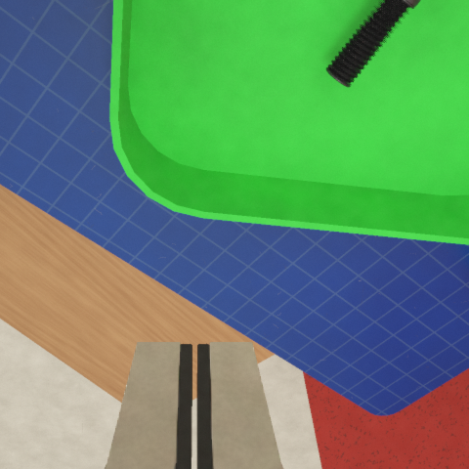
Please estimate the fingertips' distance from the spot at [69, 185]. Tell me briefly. The gap is 0.26 m.
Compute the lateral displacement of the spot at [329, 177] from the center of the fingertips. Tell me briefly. 0.08 m to the right, roughly.
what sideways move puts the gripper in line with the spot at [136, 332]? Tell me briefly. Close to 0.05 m to the left.
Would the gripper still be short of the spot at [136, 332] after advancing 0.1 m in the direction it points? yes
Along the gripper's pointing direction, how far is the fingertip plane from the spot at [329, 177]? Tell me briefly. It's 0.23 m.
